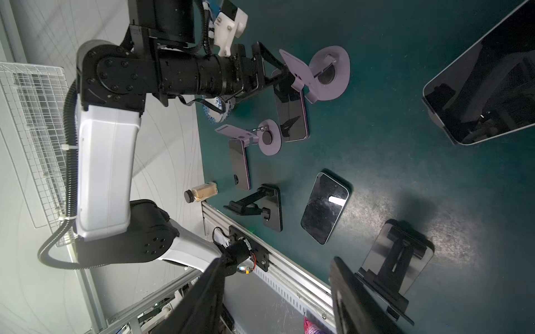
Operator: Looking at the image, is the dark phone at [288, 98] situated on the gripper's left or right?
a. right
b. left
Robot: a
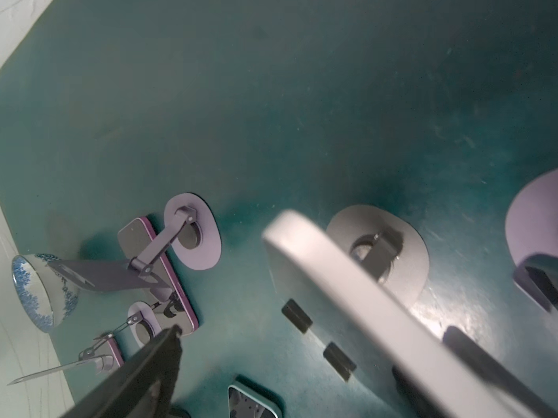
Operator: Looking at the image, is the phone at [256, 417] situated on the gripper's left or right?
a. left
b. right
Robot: a
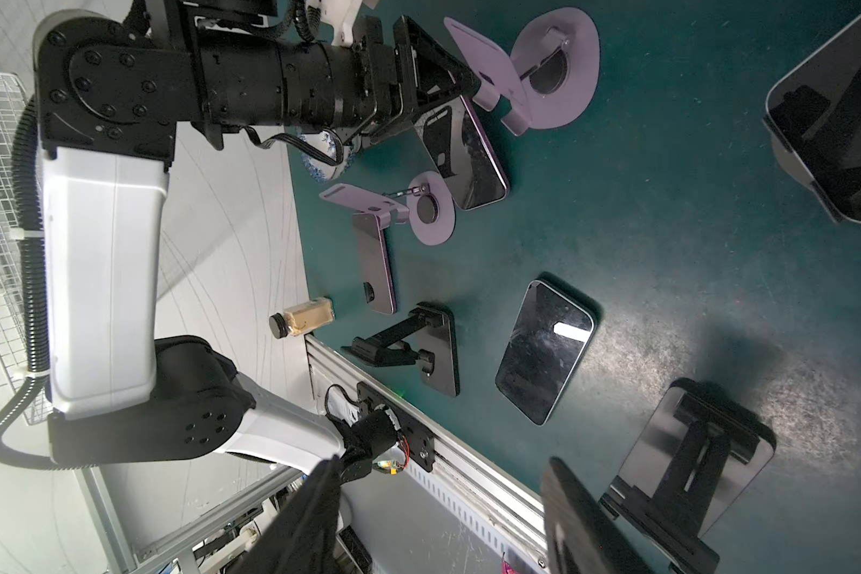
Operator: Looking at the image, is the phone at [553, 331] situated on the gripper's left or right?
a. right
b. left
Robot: a
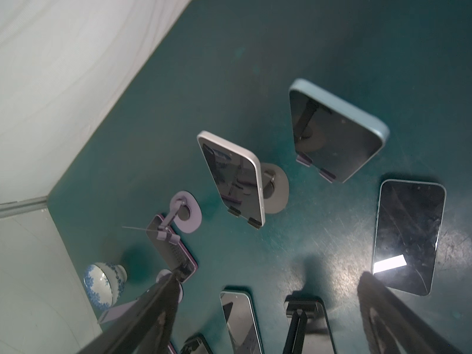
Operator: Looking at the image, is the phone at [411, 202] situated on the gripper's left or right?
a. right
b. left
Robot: a
